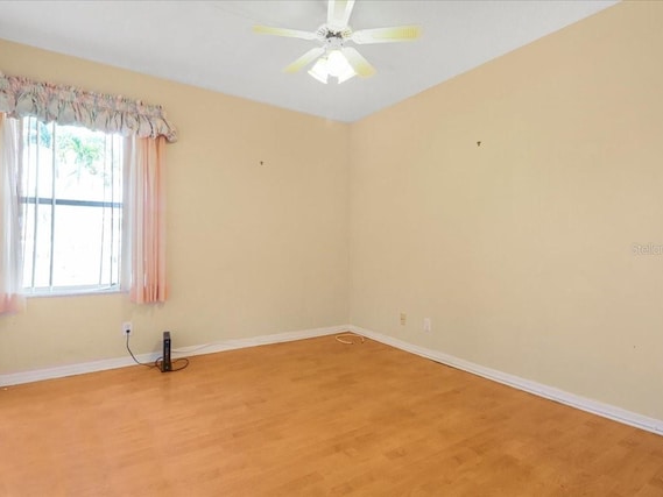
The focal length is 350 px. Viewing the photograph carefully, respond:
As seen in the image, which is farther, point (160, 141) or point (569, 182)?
point (160, 141)

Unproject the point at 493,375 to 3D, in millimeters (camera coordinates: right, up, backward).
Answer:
(1362, -1073, -2992)

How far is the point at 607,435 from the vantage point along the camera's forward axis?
214 centimetres

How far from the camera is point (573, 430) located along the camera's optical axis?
2.20 m

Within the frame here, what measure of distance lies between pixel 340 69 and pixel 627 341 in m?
2.64

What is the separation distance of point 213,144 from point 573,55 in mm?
3129

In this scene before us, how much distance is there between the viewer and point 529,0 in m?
2.27

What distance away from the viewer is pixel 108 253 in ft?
9.89

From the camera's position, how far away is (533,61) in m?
2.76

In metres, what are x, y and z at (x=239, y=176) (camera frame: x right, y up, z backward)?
(-1.00, 0.78, -3.72)

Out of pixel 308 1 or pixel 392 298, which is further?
pixel 392 298

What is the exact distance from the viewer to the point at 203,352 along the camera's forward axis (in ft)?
11.4

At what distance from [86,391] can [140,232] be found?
4.40 feet

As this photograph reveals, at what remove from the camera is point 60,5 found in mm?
2248

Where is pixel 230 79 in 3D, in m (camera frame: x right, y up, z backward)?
(-0.99, 1.63, -3.31)

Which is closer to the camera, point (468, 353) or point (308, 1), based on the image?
point (308, 1)

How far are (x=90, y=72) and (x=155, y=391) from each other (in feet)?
8.99

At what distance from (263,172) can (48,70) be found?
2022 mm

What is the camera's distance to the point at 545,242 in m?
2.70

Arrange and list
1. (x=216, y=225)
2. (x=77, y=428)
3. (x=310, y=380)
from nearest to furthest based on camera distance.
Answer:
(x=77, y=428) → (x=310, y=380) → (x=216, y=225)

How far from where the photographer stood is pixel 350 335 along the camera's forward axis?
4323 millimetres

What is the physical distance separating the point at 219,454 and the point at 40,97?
2.96m

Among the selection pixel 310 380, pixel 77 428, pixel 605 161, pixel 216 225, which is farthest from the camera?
pixel 216 225
